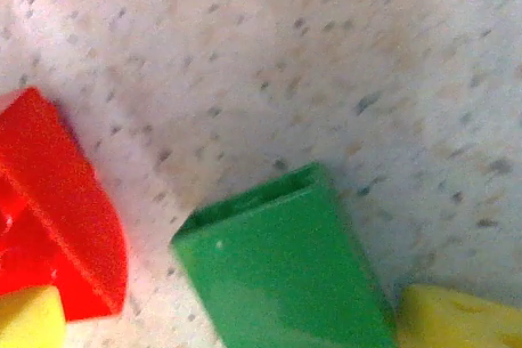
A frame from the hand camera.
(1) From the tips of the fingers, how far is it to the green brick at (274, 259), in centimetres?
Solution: About 2 cm
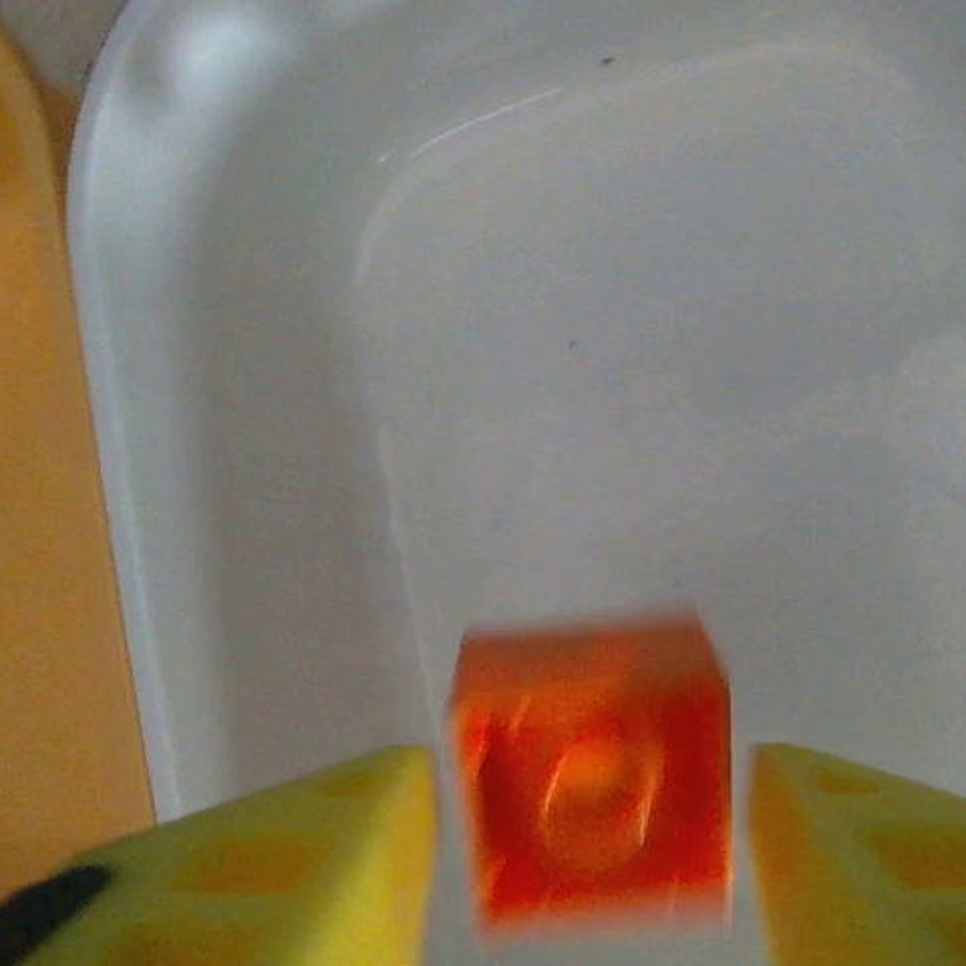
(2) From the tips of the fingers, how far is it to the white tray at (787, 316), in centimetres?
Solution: About 11 cm
